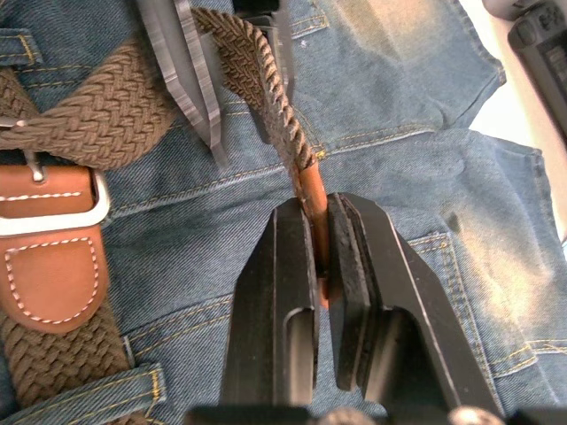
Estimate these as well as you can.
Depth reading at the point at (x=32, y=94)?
4.7 in
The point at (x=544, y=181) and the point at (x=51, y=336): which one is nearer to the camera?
The point at (x=51, y=336)
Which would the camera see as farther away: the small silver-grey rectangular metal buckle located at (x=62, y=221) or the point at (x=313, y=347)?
The small silver-grey rectangular metal buckle located at (x=62, y=221)
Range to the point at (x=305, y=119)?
7.7 in
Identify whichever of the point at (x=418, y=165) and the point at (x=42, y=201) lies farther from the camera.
The point at (x=418, y=165)
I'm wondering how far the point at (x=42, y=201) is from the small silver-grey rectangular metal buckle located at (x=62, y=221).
0.3 in
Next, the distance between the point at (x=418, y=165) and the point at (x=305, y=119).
3.1 in
